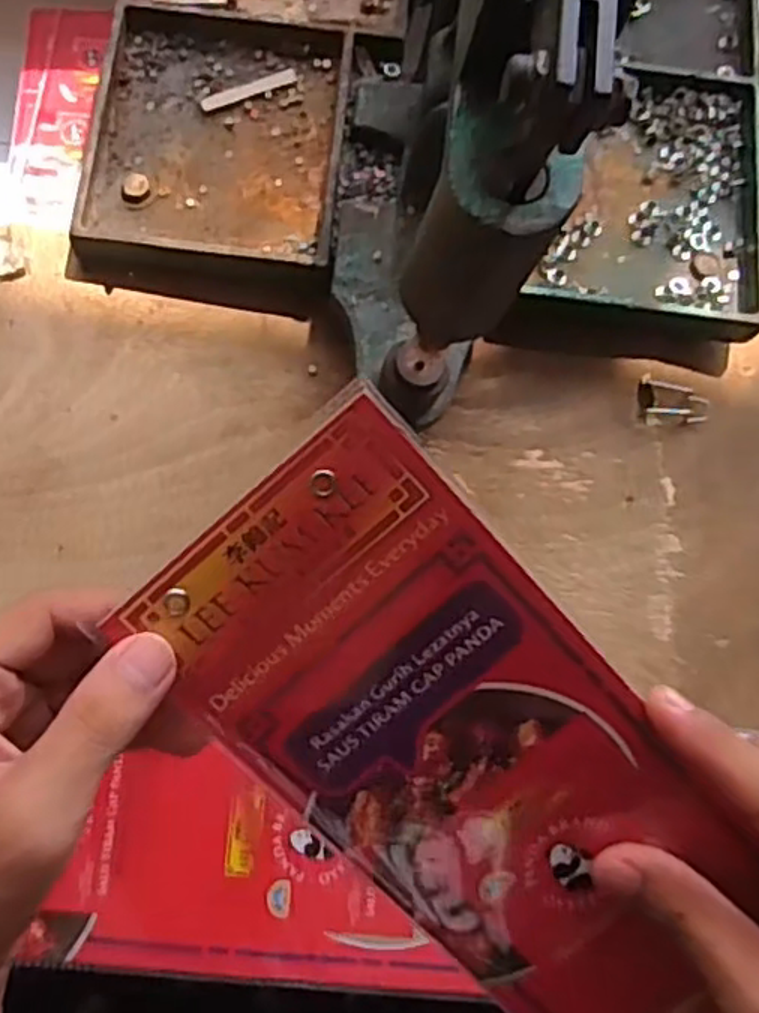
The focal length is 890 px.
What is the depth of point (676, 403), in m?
0.446
